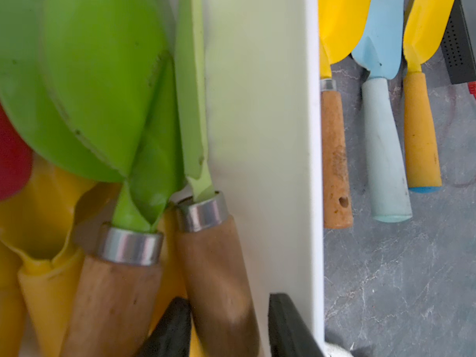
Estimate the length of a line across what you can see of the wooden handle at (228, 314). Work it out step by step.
True span ≈ 2.0 cm
Edges: (194, 323), (254, 309)
Span in pixels = sqrt((254 - 194)^2 + (323 - 309)^2) = 62 px
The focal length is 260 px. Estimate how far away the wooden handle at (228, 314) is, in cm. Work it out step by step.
Distance = focal length * true span / span in pixels = 260 * 2.0 / 62 = 8.4 cm
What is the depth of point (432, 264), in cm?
30.5
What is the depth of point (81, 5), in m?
0.07
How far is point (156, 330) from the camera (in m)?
0.07
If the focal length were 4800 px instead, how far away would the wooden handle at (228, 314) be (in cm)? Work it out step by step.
Distance = focal length * true span / span in pixels = 4800 * 2.0 / 62 = 154.8 cm
